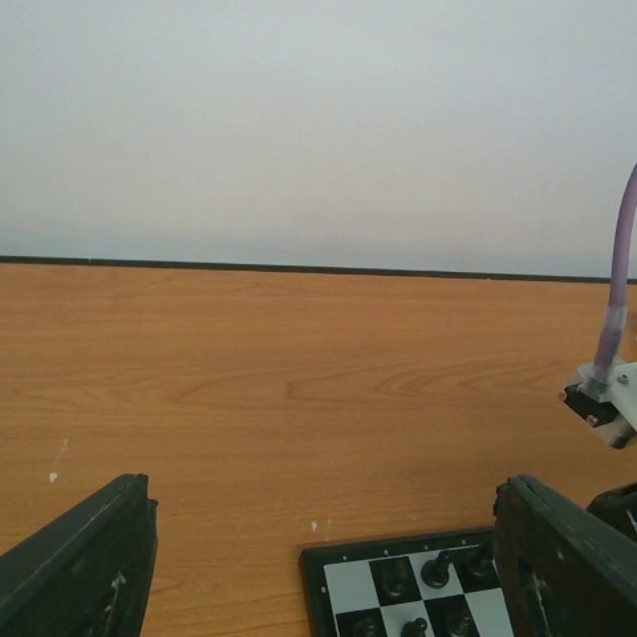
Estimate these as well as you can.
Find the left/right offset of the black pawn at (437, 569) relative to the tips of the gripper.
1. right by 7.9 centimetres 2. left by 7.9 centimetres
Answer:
1
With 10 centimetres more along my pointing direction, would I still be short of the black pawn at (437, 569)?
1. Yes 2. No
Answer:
1
